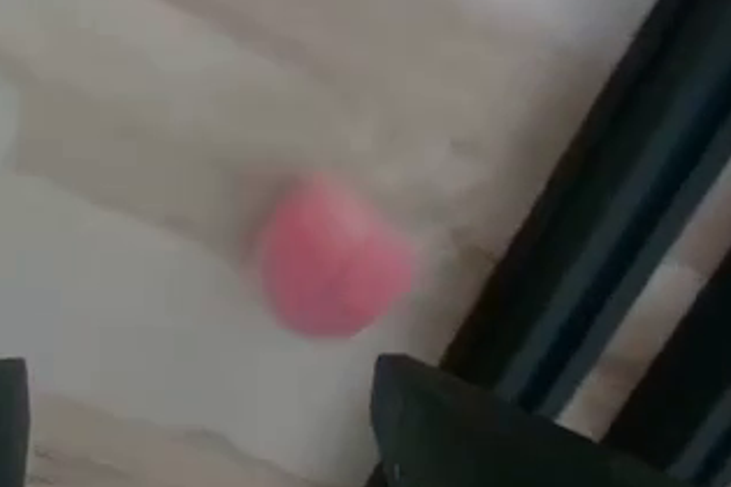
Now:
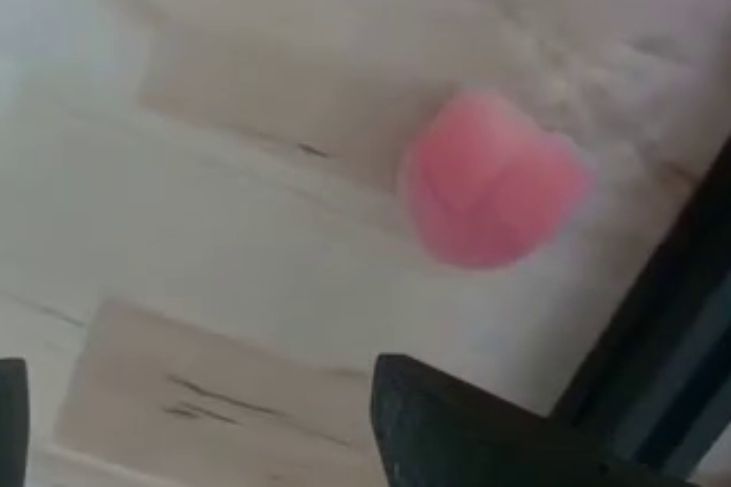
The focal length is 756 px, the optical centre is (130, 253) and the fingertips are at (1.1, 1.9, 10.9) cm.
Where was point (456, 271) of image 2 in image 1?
[304, 342]
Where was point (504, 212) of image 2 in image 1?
[353, 287]
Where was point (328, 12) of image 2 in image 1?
[191, 93]
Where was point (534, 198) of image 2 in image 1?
[376, 276]
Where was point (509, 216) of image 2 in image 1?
[356, 292]
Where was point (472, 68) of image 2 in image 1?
[315, 155]
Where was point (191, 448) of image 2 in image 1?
out of view
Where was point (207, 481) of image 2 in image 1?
out of view
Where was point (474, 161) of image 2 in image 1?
[321, 242]
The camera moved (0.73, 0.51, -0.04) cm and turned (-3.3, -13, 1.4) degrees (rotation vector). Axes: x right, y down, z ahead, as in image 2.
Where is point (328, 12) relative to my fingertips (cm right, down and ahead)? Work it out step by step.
Same point in image 1: (191, 93)
Lens distortion: small
Without the rotation = (191, 93) rotated by (3.3, 13, -1.4) degrees = (367, 35)
Parallax in x = 367 - 328 = 39 px
Pixels from centre = 367 - 130 = 237 px
Depth = (focal length · move right - pixels from centre · move ahead) / parallax = (756 · 0.73 - 237 · (-0.04)) / 39 = (551.88 - (-9.48)) / 39 = 561.36 / 39 = 14.4 cm
Right of the camera = (x - centre x) · depth / focal length = (328 - 130) · 14.4 / 756 = 3.8 cm
Down from the camera = (y - centre y) · depth / focal length = (12 - 253) · 14.4 / 756 = -4.6 cm
Offset = (right, down, depth) - fingertips = (3.8, -4.6, 14.4) - (1.1, 1.9, 10.9) = (2.7, -6.5, 3.5) cm
Is that point where the fingertips would close? no
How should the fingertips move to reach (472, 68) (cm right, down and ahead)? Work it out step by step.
Same point in image 1: (315, 155)
Lens distortion: small
Without the rotation = (315, 155) rotated by (3.3, 13, -1.4) degrees = (511, 92)
Parallax in x = 511 - 472 = 39 px
Pixels from centre = 511 - 130 = 381 px
Depth = (focal length · move right - pixels from centre · move ahead) / parallax = (756 · 0.73 - 381 · (-0.04)) / 39 = (551.88 - (-15.24)) / 39 = 567.12 / 39 = 14.5 cm
Right of the camera = (x - centre x) · depth / focal length = (472 - 130) · 14.5 / 756 = 6.6 cm
Down from the camera = (y - centre y) · depth / focal length = (68 - 253) · 14.5 / 756 = -3.5 cm
Offset = (right, down, depth) - fingertips = (6.6, -3.5, 14.5) - (1.1, 1.9, 10.9) = (5.5, -5.4, 3.6) cm
Is that point where the fingertips would close? no
